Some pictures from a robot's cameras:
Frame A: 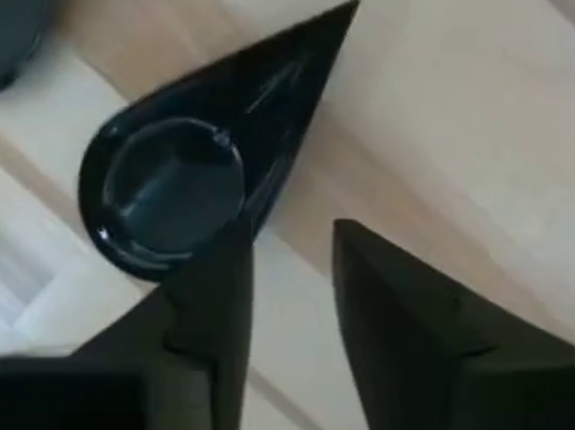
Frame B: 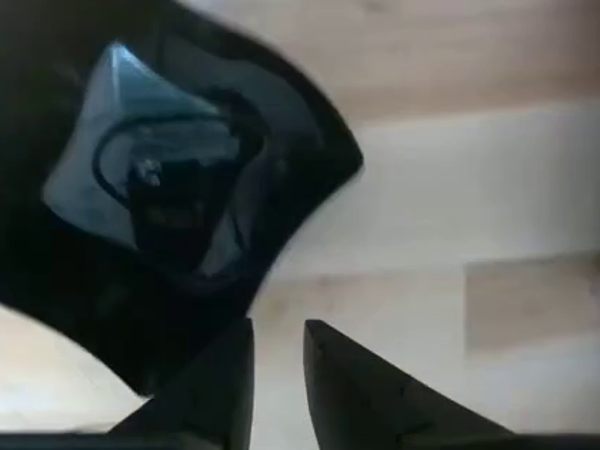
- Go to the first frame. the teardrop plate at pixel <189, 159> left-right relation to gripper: left
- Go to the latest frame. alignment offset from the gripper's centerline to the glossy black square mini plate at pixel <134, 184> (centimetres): 4 to the left, then 3 up
